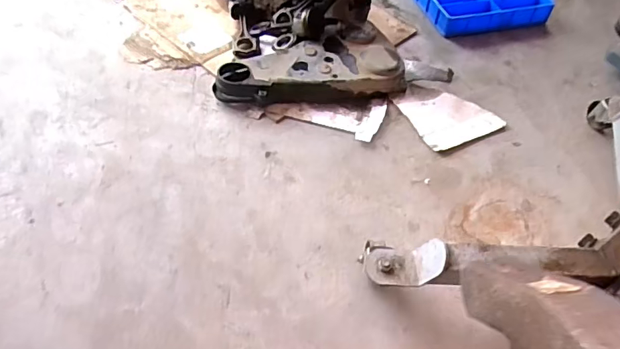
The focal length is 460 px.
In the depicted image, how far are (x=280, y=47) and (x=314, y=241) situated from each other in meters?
0.54

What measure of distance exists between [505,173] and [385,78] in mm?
340

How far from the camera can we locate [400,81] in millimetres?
1076

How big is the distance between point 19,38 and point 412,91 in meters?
0.98

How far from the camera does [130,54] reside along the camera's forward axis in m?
1.15

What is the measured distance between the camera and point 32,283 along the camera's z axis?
2.504 ft

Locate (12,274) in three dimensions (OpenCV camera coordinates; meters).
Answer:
(-0.490, 0.165, 0.776)

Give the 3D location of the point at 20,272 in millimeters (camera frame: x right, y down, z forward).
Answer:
(-477, 162, 777)

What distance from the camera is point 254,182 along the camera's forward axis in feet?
3.00

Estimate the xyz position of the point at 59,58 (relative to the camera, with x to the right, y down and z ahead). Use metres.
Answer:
(-0.597, -0.277, 1.134)

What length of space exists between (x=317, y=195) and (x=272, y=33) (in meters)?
0.51

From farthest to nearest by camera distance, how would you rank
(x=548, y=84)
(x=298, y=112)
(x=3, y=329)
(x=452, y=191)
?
1. (x=548, y=84)
2. (x=298, y=112)
3. (x=452, y=191)
4. (x=3, y=329)

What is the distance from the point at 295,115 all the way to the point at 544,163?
0.56m

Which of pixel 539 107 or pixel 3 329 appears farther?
pixel 539 107

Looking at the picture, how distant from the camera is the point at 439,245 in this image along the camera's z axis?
2.219ft

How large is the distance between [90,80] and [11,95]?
0.16 meters

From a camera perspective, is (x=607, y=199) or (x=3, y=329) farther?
(x=607, y=199)

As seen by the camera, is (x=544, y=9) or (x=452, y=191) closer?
(x=452, y=191)

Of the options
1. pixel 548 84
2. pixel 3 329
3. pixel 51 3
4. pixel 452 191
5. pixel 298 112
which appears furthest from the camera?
pixel 51 3

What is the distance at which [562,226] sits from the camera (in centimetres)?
88.1

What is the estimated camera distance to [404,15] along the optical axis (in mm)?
1313

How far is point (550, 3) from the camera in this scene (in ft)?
4.28

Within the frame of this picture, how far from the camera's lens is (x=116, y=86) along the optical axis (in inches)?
42.48
